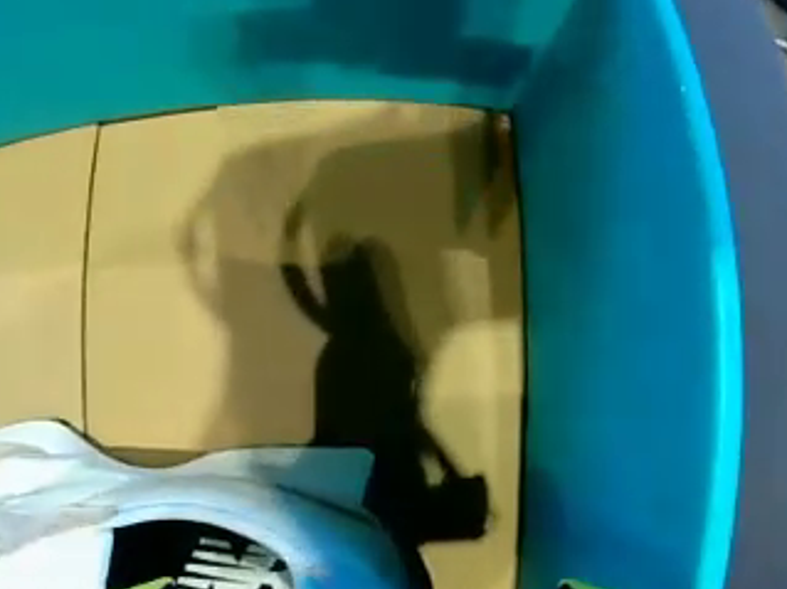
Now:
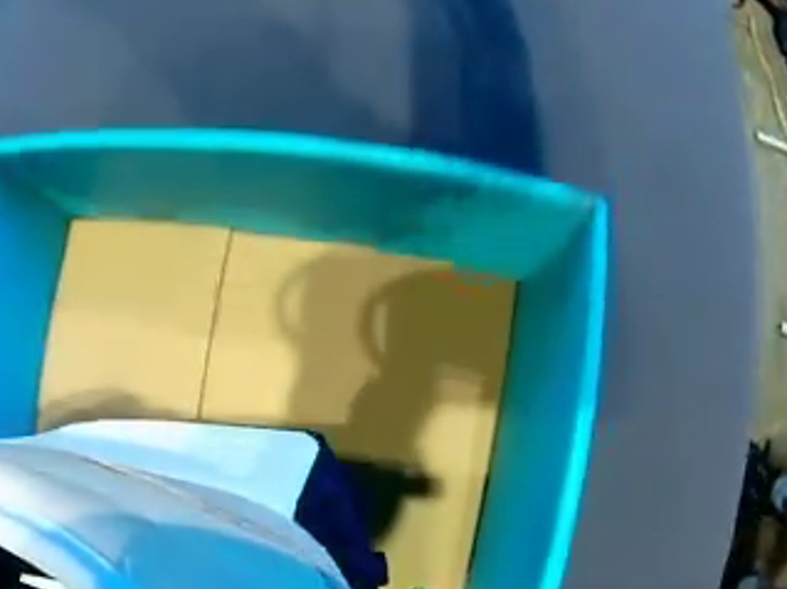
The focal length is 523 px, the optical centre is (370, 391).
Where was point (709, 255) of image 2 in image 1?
[739, 78]
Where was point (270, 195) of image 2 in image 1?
[120, 35]
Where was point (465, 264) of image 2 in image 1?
[431, 102]
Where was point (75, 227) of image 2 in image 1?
out of view
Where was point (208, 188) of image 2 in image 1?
[37, 52]
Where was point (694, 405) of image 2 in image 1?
[771, 264]
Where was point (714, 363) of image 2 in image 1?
[780, 209]
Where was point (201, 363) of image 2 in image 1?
[79, 313]
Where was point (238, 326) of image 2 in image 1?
[120, 249]
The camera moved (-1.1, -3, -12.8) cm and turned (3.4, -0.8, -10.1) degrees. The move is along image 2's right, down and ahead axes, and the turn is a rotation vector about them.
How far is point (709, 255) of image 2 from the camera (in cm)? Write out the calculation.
In image 1: (739, 78)
Lens distortion: too large to triangulate
Estimated depth ≈ 36.7 cm
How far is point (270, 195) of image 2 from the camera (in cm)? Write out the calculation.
In image 1: (120, 35)
Lens distortion: too large to triangulate
Estimated depth ≈ 29.0 cm
